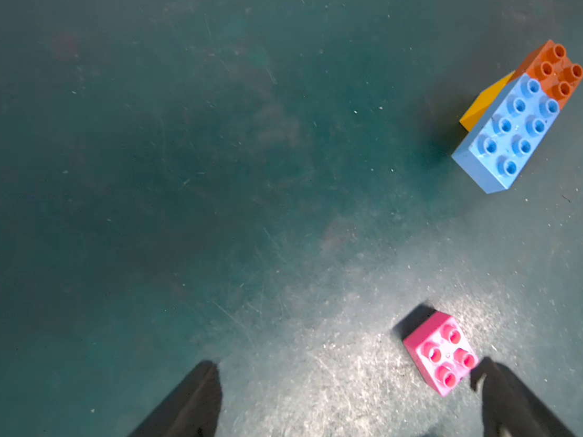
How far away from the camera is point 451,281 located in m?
0.226

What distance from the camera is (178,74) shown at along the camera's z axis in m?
0.218

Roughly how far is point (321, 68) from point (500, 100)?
113mm

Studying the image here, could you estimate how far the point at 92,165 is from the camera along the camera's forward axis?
210 mm

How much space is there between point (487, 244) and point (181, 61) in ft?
0.750

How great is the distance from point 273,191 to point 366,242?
0.065 metres

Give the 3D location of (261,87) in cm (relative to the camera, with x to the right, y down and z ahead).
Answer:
(-1.7, -7.8, 22.2)

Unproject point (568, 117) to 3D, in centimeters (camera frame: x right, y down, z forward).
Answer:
(22.2, -7.5, 24.5)

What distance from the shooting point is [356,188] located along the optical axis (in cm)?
22.3

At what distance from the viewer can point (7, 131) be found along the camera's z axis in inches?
8.20

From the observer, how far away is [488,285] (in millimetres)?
228

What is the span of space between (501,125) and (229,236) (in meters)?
0.163

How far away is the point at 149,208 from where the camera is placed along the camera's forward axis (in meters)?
0.211

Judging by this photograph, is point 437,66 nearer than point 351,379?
No

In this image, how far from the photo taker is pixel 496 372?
0.278 feet

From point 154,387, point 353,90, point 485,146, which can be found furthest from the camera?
point 353,90

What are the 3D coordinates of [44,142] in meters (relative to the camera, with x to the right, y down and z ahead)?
(-0.128, -0.039, 0.210)

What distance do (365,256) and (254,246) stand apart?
68mm

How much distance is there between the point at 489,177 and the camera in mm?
174

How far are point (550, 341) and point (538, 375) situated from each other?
2.4cm

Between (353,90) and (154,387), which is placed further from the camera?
(353,90)

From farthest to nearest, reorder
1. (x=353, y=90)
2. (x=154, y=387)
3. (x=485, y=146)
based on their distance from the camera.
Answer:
(x=353, y=90) > (x=154, y=387) > (x=485, y=146)
